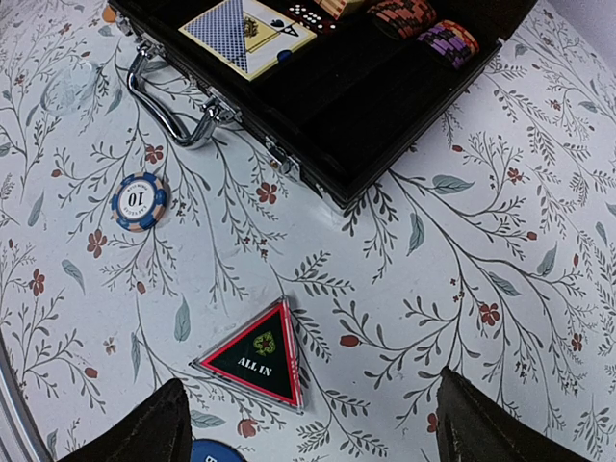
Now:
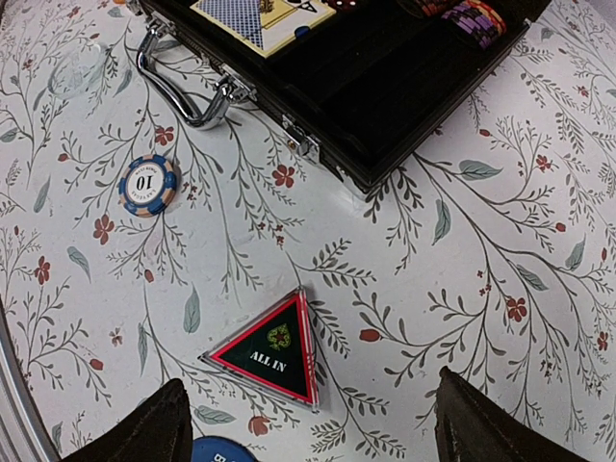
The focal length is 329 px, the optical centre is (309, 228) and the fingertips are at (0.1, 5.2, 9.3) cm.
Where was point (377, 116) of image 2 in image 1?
[354, 136]
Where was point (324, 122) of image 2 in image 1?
[304, 143]
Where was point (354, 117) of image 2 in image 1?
[332, 138]
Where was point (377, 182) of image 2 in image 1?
[354, 198]
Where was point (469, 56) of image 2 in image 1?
[442, 76]
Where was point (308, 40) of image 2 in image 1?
[291, 64]
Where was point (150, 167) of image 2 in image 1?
[141, 185]
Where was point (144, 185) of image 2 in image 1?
[136, 202]
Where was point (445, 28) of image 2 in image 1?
[420, 49]
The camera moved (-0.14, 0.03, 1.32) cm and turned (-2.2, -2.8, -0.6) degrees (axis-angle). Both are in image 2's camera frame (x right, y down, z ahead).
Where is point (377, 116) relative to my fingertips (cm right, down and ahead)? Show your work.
Same point in image 1: (354, 136)
Lens distortion: small
With the camera's turn undone = (354, 136) rotated by (2.2, 2.8, 0.6) degrees = (372, 122)
Disparity in y = 122 − 116 = 6 px, too small to triangulate
Estimated depth ≈ 17.4 cm
Right of the camera ≈ 3.8 cm
Down from the camera ≈ -6.3 cm
Offset = (right, down, depth) − fingertips = (3.8, -6.3, 17.4) − (0.1, 5.2, 9.3) = (3.7, -11.5, 8.1) cm
Would closing now pinch that exact spot? no
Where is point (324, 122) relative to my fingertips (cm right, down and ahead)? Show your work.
Same point in image 1: (304, 143)
Lens distortion: small
With the camera's turn undone = (304, 143) rotated by (2.2, 2.8, 0.6) degrees = (321, 129)
Disparity in y = 129 − 122 = 7 px, too small to triangulate
Estimated depth ≈ 16.0 cm
Right of the camera ≈ 0.8 cm
Down from the camera ≈ -5.4 cm
Offset = (right, down, depth) − fingertips = (0.8, -5.4, 16.0) − (0.1, 5.2, 9.3) = (0.7, -10.6, 6.7) cm
Would closing now pinch that exact spot? no
